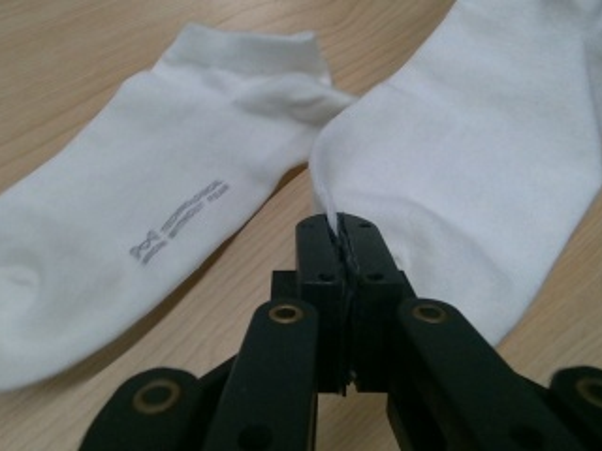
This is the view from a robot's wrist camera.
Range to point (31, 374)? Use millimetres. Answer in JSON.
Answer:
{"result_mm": 119}
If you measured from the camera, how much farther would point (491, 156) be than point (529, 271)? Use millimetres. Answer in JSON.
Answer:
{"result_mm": 25}
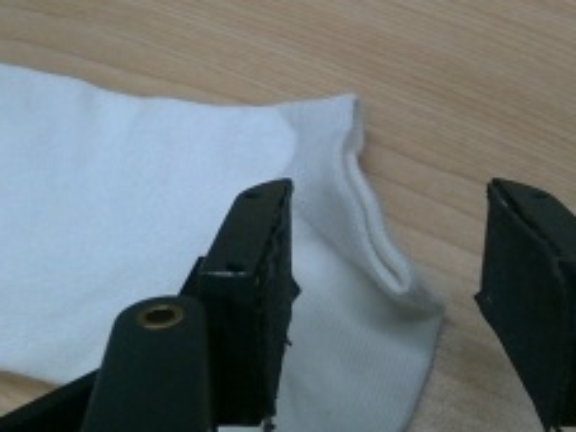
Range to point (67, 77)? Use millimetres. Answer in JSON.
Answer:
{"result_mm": 169}
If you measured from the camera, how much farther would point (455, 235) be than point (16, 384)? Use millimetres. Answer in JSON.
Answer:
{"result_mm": 22}
